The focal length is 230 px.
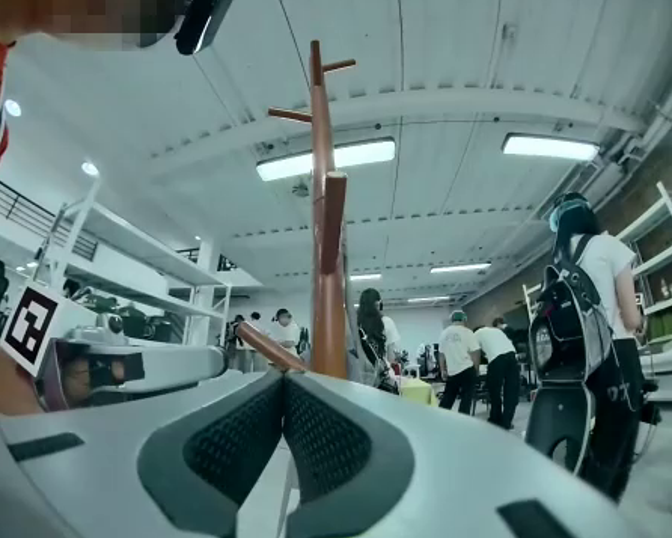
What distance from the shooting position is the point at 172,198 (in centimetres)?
239.1

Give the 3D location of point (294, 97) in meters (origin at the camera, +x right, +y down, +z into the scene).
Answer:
(-0.282, -1.382, 1.519)

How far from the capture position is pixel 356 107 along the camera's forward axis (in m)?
1.565

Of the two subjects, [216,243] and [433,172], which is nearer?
[433,172]

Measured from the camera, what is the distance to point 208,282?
101.57 inches

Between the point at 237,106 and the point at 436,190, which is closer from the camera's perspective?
the point at 237,106

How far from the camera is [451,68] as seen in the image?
1.337 m

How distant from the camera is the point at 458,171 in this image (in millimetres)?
2414

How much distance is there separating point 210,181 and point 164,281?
2995 millimetres

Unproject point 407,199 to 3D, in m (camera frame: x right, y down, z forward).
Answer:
(0.955, -0.891, 2.904)

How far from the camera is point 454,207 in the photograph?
10.123 feet

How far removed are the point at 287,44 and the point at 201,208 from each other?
233.8 cm

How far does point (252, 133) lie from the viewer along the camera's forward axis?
1.638 metres

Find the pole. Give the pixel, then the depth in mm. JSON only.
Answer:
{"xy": [326, 247], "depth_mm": 210}

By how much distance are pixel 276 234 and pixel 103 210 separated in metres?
2.512

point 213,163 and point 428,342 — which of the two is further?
point 428,342

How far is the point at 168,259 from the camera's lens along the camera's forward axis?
6.013 ft

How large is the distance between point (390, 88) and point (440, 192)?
1593 millimetres
